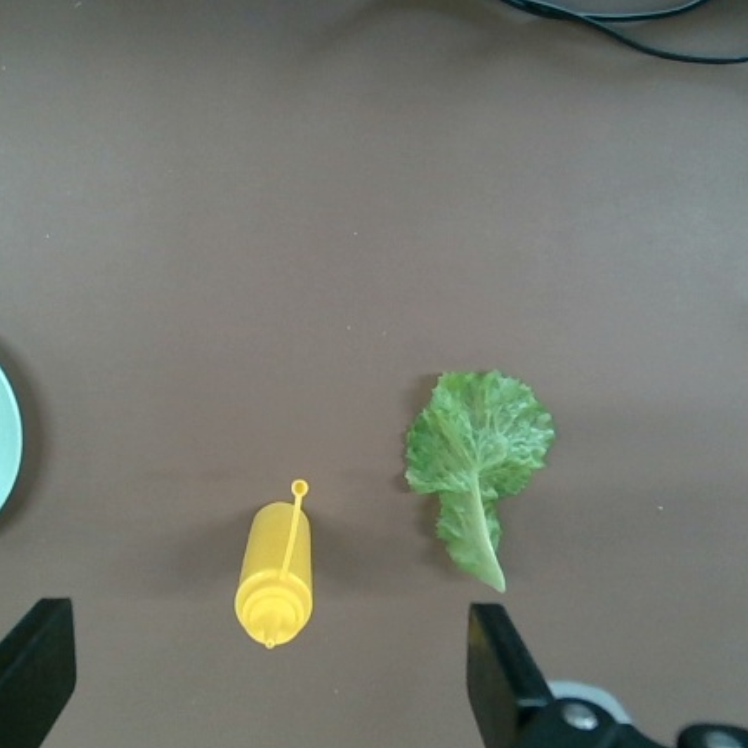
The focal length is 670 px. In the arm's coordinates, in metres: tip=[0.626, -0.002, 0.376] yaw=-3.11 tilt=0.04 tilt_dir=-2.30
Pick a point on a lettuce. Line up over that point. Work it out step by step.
Lettuce: pixel (481, 436)
Going straight down, the gripper lands at: (291, 407)
Gap right in the picture ≈ 0.149 m
Gap up in the picture ≈ -0.024 m
Picture right, in the arm's axes = (cos(yaw), sin(yaw)) = (cos(-3.11), sin(-3.11)) = (-1.000, -0.032)
Picture up, in the arm's axes = (-sin(yaw), cos(yaw)) = (0.032, -1.000)
Move = gap right × picture right + gap up × picture up = 0.149 × (-1.000, -0.032) + (-0.024) × (0.032, -1.000) = (-0.150, 0.019) m
New position = tip + move = (0.626, -0.002) + (-0.150, 0.019) = (0.476, 0.017) m
Length of the move = √((-0.150)² + 0.019²) = 0.151 m
Lined up already (within 0.02 m)? 0.151 ≥ 0.02, so no
